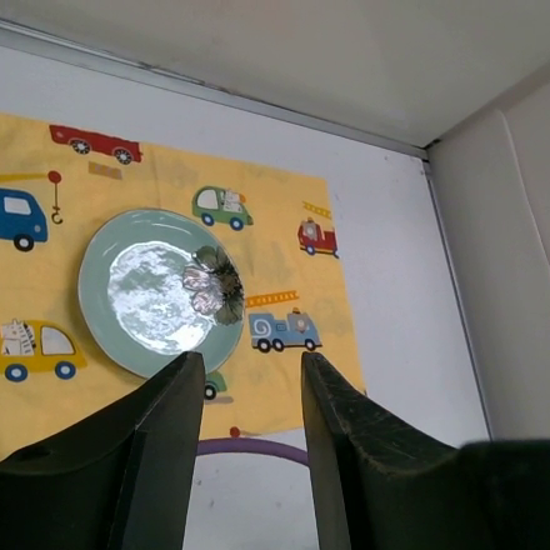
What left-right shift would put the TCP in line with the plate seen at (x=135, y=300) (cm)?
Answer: My estimate is 13.8 centimeters left.
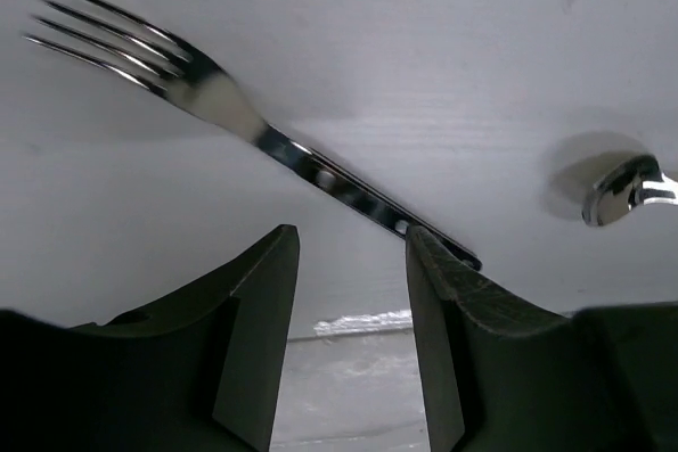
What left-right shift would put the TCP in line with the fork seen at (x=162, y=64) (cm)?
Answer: My estimate is 6.9 centimeters left.
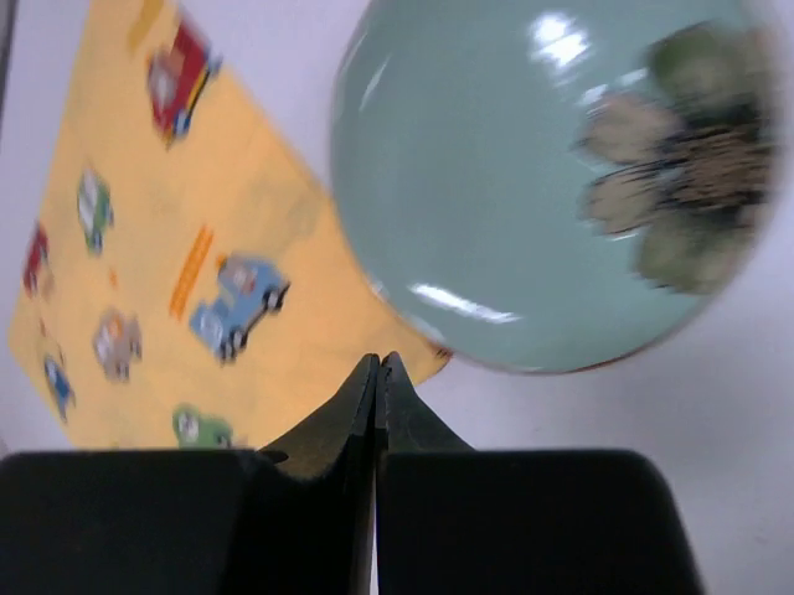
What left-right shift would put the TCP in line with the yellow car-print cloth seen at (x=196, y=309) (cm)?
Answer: My estimate is 15.6 centimeters left.
